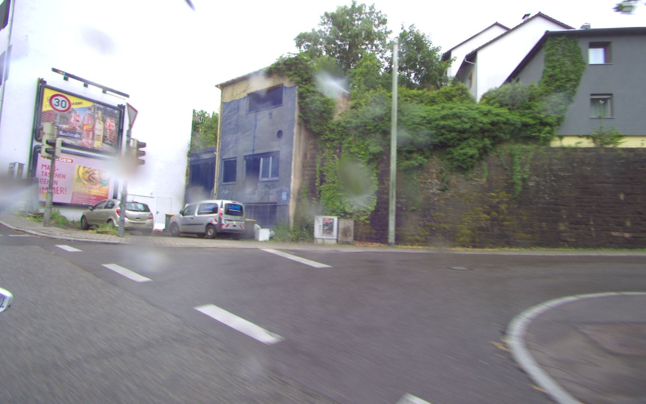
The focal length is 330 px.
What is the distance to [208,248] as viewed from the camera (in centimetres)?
995

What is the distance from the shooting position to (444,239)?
1670 cm

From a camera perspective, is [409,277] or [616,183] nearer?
[409,277]

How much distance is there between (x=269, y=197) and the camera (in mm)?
18853

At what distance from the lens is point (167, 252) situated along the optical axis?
27.6 ft

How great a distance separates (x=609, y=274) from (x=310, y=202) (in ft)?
41.9

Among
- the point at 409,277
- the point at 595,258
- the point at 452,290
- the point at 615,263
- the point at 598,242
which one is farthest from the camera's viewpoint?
the point at 598,242

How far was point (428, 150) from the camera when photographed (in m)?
17.8

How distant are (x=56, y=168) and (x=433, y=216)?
64.4 feet

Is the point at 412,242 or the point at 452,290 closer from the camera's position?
the point at 452,290

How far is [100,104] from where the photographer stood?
62.4ft

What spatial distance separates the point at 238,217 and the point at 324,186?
5.04 meters

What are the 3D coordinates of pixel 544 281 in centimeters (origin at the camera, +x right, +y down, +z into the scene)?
(498, 154, 750)

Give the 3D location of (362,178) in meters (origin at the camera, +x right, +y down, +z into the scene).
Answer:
(2.08, -1.68, 18.09)

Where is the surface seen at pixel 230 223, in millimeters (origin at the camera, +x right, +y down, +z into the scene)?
(-4287, 554, 15247)

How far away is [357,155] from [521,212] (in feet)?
28.7

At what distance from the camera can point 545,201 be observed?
654 inches

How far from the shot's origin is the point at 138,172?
67.9 ft

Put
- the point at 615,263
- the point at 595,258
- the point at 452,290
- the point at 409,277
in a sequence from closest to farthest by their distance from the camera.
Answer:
1. the point at 452,290
2. the point at 409,277
3. the point at 615,263
4. the point at 595,258

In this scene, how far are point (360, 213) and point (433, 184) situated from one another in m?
4.10

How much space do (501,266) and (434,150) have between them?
9.66 meters

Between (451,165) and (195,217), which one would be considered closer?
(195,217)

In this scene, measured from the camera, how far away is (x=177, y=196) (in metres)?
23.0
